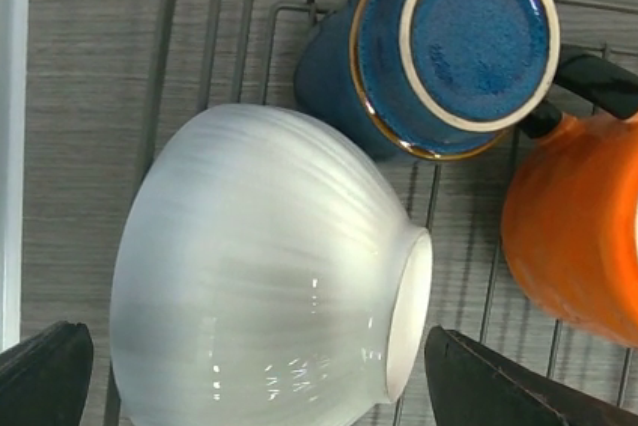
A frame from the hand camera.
1. If the bottom-up blue cup at [458, 30] were nudged slightly to the left in the image, would the gap between it and the orange mug at [601, 249] in the photo shrink?
no
2. To wedge a folded napkin into the gap between the orange mug at [601, 249] and the bottom-up blue cup at [458, 30], which side of the orange mug at [601, 249] should it go against, from the camera's view: right or left?
left
